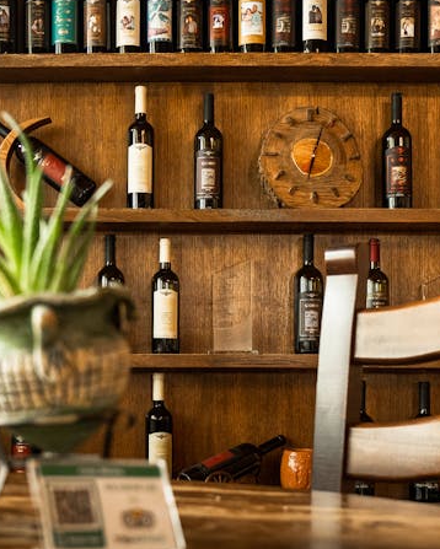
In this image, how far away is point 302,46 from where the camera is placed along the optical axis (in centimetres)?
300

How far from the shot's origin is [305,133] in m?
3.02

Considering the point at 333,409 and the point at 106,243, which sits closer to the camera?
the point at 333,409

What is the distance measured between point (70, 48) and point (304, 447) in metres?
1.17

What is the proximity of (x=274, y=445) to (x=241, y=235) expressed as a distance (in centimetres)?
54

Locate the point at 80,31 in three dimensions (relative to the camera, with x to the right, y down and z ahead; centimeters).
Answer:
(-36, -63, 306)

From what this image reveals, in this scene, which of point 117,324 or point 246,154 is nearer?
point 117,324

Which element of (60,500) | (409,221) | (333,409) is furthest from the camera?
(409,221)

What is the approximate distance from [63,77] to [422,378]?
1.20 m

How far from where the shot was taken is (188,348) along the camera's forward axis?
3074 mm

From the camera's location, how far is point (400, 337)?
1301 millimetres

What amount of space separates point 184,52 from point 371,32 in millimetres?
475

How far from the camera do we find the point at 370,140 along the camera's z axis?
3.05m

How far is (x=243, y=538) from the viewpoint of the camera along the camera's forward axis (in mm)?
914

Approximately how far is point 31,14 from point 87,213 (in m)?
2.11

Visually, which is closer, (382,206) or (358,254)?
(358,254)

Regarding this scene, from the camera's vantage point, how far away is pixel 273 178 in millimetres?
2990

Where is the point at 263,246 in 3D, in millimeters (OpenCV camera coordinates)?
(112, -73, 3062)

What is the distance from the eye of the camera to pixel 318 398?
1374 millimetres

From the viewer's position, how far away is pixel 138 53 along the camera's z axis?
2937 millimetres

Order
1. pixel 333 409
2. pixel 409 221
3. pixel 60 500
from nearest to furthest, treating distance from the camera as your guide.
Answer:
pixel 60 500, pixel 333 409, pixel 409 221

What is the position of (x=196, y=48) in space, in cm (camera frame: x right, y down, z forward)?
(-6, -57, 298)

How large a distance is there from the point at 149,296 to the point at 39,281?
2.15 meters
